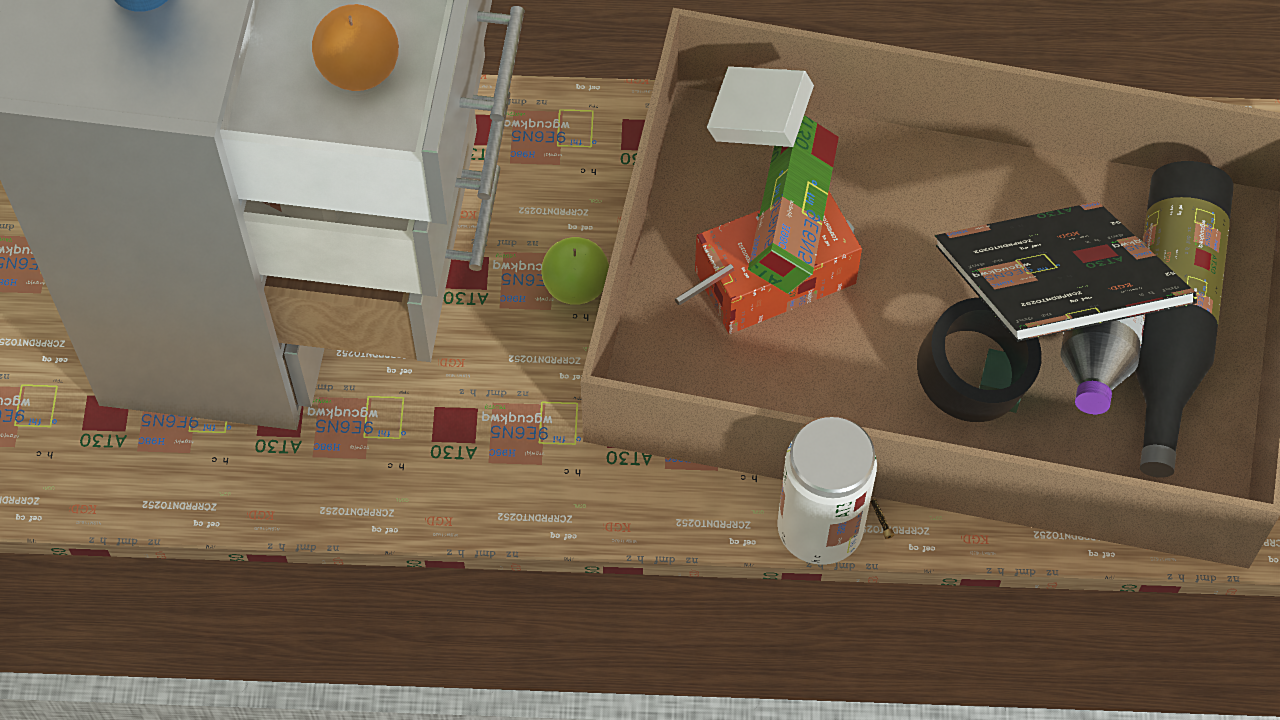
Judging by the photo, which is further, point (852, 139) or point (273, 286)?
point (852, 139)

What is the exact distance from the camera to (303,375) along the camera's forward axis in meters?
2.147

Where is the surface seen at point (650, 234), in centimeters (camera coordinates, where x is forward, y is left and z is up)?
(229.8, -1.0, 11.8)

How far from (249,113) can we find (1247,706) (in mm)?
1676

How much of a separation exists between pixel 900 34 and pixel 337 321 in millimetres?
1657

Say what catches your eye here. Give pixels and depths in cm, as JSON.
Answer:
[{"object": "bottle", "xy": [1189, 331], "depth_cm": 216.6}]

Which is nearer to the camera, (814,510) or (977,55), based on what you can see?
(814,510)

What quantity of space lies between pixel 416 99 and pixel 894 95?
22.51 inches

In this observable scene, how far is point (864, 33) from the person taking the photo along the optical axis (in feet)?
11.543

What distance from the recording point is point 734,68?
7.405ft

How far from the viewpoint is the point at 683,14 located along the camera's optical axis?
2272mm

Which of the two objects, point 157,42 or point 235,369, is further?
point 235,369

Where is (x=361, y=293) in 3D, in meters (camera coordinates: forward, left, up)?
(2.118, 0.242, 0.058)

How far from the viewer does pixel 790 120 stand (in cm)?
220.9

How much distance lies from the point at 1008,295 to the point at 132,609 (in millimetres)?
1465

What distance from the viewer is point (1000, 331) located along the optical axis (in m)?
2.175

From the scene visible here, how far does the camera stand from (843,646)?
3085 millimetres

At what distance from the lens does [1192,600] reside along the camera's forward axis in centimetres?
311.5
